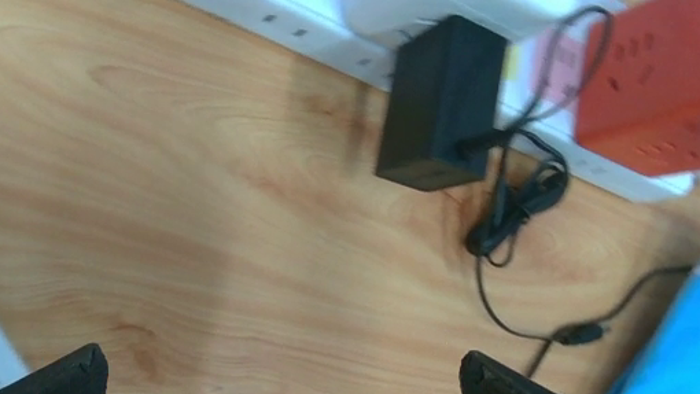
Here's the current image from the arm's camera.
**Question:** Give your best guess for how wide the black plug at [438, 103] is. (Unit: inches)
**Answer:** approximately 1.4 inches

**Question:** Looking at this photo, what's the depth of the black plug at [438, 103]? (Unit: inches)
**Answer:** approximately 7.3 inches

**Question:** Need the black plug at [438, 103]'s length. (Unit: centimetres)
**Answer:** approximately 5.7 centimetres

